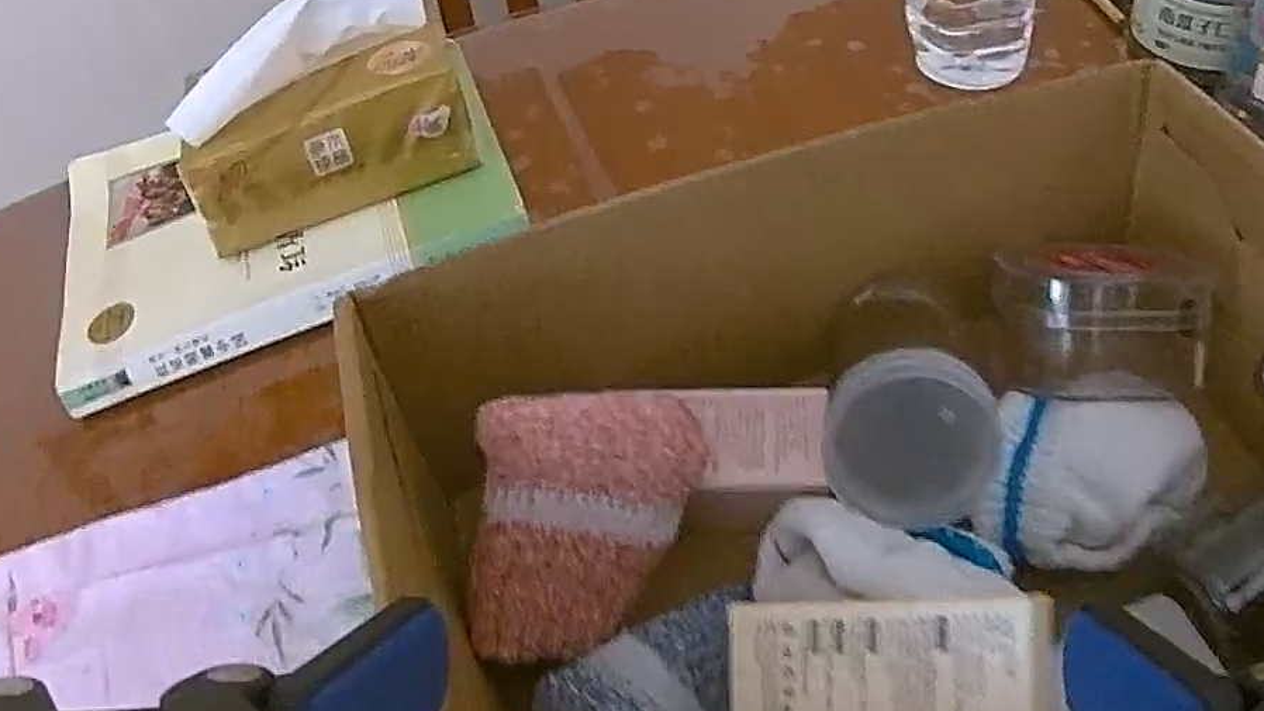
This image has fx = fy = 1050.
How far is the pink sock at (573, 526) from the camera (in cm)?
31.2
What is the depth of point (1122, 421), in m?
0.319
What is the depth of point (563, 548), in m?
0.290
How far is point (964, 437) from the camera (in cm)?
29.4
